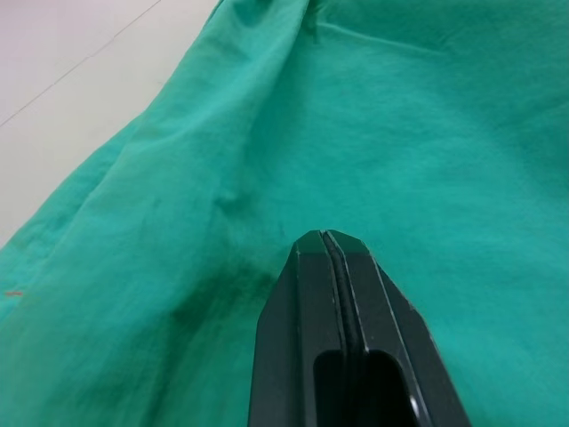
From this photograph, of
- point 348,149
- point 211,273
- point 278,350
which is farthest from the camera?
point 348,149

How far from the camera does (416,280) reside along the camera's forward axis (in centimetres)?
8.9

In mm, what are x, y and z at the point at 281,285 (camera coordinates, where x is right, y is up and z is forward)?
(0, -15, 71)

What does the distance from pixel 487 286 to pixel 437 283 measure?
0.01 m

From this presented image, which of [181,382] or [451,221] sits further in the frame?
[451,221]

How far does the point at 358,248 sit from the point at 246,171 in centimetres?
4.1

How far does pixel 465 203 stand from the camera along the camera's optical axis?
9.9 cm

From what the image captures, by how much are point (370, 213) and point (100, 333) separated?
0.07 metres

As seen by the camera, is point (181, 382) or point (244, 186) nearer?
point (181, 382)

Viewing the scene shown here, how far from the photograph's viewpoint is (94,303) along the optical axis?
7.0 cm

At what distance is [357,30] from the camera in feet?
0.43

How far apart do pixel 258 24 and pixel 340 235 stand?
107 mm

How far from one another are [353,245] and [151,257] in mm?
45

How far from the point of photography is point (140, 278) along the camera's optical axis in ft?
0.24

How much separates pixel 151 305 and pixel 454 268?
74mm

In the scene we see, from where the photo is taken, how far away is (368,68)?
0.12 meters

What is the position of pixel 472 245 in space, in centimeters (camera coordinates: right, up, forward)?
(5.1, -0.9, 9.2)

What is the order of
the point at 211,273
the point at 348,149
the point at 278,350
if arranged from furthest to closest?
the point at 348,149, the point at 211,273, the point at 278,350

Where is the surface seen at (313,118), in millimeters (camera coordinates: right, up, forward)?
(11, 31, 118)

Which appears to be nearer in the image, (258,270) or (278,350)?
(278,350)

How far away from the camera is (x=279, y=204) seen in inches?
3.93

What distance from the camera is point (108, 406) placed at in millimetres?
64

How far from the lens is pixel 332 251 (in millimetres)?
75
